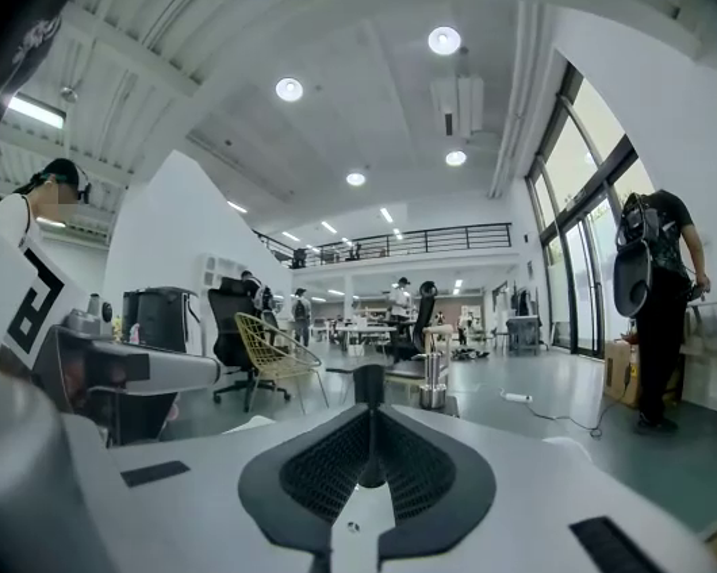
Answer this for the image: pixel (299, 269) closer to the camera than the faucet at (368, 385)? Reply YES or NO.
NO
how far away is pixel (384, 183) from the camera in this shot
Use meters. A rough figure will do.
About 6.11 m.
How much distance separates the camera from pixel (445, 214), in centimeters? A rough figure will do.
It's about 573 cm away.
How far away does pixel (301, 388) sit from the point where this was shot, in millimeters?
Roughly 1978 mm.
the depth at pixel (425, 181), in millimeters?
It's about 5703 mm away.
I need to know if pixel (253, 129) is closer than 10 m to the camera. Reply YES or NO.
YES
